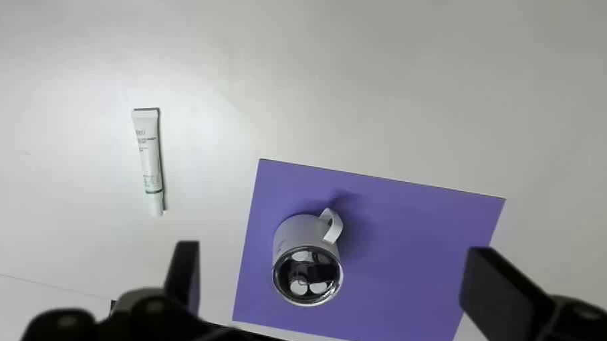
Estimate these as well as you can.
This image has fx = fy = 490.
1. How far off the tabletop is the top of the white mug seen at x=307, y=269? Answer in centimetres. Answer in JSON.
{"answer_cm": 9.9}
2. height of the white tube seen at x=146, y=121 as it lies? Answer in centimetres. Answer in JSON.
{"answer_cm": 2.0}
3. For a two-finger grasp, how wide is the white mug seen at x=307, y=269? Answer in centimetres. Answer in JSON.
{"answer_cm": 7.9}
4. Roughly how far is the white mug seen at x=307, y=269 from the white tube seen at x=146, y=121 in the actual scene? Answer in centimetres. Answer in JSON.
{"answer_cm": 27.7}
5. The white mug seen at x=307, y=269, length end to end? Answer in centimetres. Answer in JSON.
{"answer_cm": 11.7}
